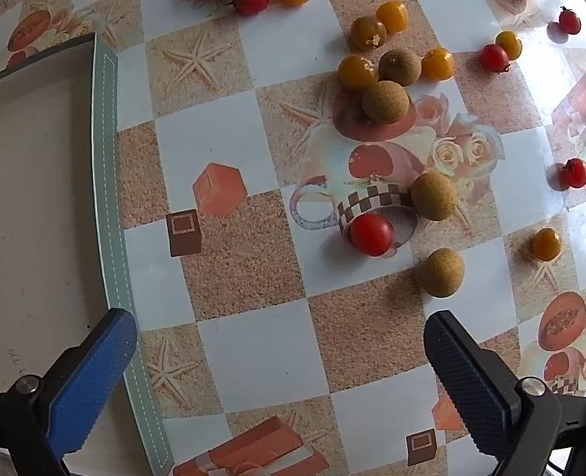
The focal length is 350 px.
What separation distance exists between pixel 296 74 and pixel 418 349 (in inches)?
7.22

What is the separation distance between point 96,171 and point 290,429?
0.19 metres

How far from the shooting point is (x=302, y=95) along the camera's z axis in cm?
19.5

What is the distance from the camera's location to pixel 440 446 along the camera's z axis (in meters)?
0.19

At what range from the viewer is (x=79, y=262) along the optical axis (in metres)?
0.19

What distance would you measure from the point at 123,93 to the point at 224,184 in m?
0.10

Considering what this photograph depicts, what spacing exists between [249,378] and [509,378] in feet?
0.51

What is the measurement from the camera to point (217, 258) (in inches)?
7.66

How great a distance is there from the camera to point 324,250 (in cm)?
19.4

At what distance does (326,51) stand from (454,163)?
0.11 metres

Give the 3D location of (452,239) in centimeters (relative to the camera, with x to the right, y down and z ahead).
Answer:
(9.7, 0.2, 19.4)

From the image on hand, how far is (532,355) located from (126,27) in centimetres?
37.2

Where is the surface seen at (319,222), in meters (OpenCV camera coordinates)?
(0.015, -0.009, 0.194)

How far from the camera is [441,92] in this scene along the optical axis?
0.638 feet

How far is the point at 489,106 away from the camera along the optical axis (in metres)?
0.19

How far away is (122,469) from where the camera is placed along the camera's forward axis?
17.4cm

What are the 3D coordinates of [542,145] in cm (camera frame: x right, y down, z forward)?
(18.0, -6.2, 19.4)

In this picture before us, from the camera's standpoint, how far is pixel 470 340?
8.8 centimetres
